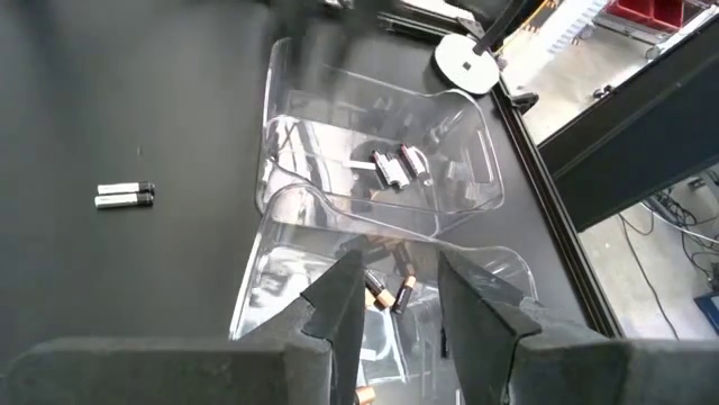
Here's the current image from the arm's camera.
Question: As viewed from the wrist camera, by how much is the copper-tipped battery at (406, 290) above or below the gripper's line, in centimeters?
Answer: Viewed through the wrist-mounted camera, the copper-tipped battery at (406, 290) is displaced vertically from the gripper's boresight by 16 cm down.

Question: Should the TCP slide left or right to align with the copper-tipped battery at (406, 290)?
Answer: In this image, the copper-tipped battery at (406, 290) sits on the gripper's right.

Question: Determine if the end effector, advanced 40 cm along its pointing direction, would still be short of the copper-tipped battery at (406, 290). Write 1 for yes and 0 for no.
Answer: 0

